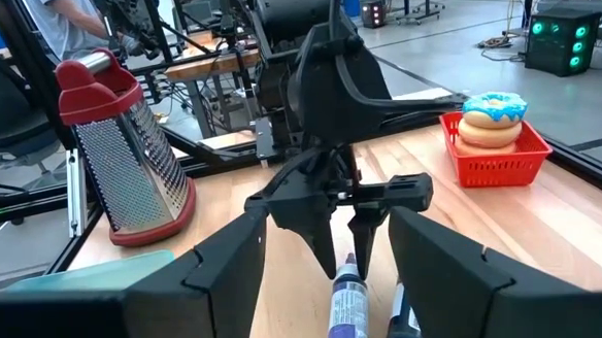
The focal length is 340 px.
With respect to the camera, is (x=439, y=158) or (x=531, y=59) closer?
(x=439, y=158)

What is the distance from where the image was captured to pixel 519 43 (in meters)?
3.541

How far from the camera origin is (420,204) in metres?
0.275

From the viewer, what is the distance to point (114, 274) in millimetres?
391

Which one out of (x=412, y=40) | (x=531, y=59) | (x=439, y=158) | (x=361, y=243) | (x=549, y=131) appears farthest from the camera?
(x=412, y=40)

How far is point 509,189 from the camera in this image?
444mm

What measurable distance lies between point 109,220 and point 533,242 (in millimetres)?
529

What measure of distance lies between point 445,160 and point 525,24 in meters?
4.075

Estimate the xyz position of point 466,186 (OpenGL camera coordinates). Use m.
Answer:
(0.228, -0.023, -0.460)

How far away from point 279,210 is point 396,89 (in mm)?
2938

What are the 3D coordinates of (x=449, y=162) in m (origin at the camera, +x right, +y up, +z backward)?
(0.233, 0.011, -0.522)

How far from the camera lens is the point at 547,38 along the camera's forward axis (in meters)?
2.738

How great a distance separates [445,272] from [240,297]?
4.7 centimetres

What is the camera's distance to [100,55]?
44.4 centimetres

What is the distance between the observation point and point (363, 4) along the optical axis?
5.180 metres

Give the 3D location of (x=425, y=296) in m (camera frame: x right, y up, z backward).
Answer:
(0.031, -0.032, -0.084)

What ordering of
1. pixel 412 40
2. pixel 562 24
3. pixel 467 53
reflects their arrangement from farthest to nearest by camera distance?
1. pixel 412 40
2. pixel 467 53
3. pixel 562 24

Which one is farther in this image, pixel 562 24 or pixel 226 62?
pixel 562 24

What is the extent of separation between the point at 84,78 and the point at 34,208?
374 mm

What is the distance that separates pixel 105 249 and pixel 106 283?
4.89 inches

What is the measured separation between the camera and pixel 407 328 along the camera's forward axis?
27.3 cm

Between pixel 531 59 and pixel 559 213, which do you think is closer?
pixel 559 213

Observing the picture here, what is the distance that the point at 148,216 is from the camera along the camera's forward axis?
1.516 ft
